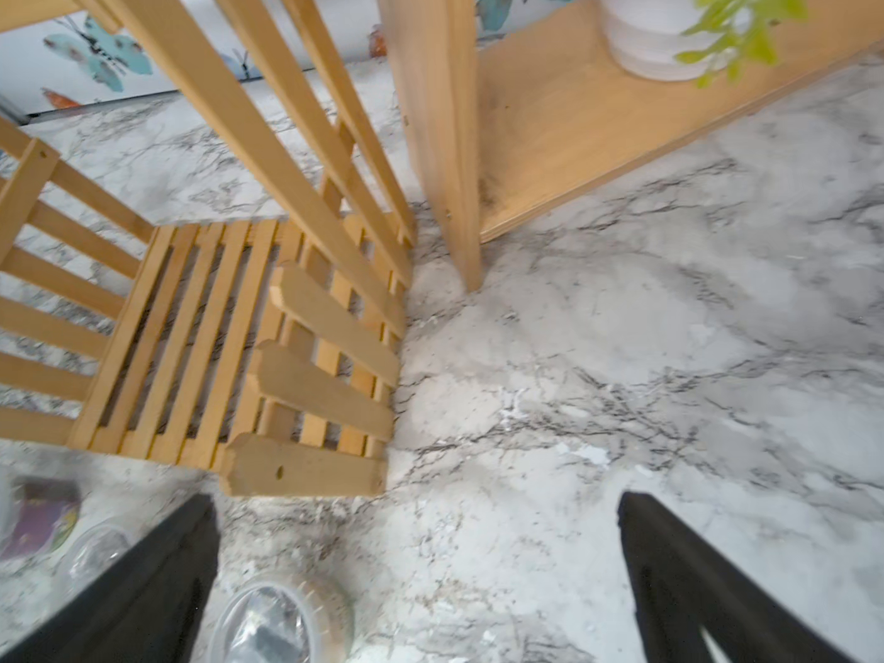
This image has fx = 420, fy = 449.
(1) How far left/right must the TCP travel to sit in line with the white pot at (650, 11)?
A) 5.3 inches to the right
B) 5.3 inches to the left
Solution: A) 5.3 inches to the right
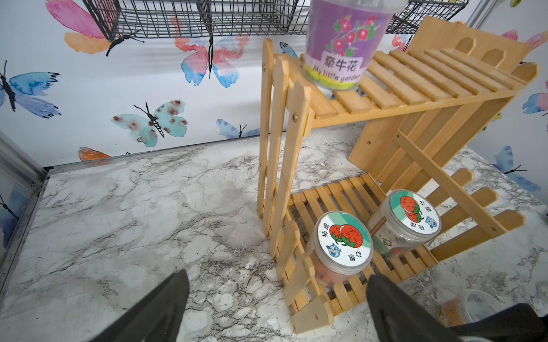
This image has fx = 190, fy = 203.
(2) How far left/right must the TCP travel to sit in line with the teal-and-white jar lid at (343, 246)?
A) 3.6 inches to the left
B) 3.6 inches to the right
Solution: B) 3.6 inches to the right
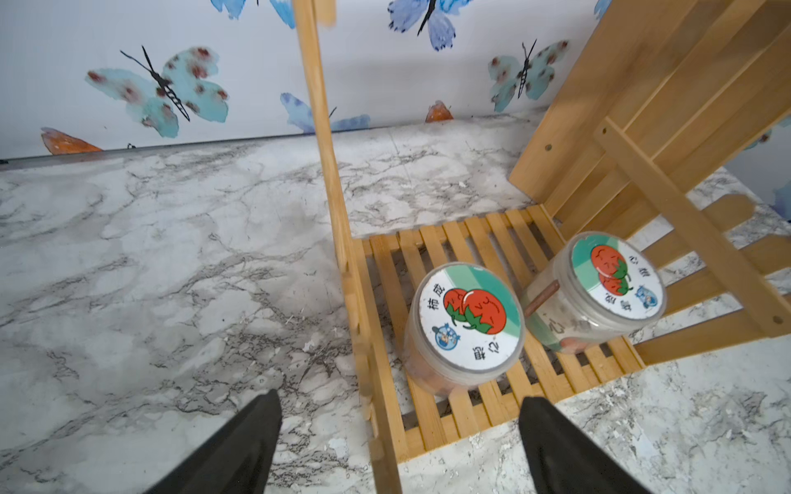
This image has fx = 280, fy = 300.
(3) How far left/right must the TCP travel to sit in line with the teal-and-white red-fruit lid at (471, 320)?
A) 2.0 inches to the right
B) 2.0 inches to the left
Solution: A) 2.0 inches to the right
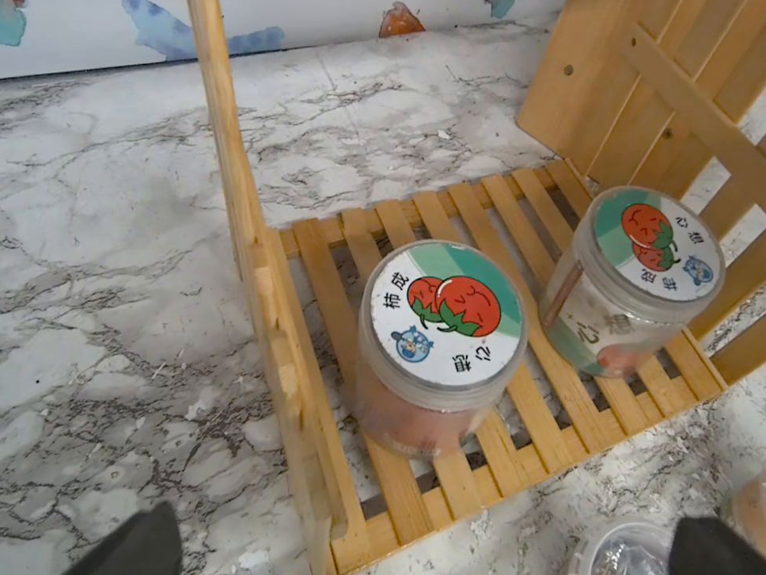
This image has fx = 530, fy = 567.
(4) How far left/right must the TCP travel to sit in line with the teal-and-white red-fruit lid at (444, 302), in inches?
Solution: 0.4 inches to the right
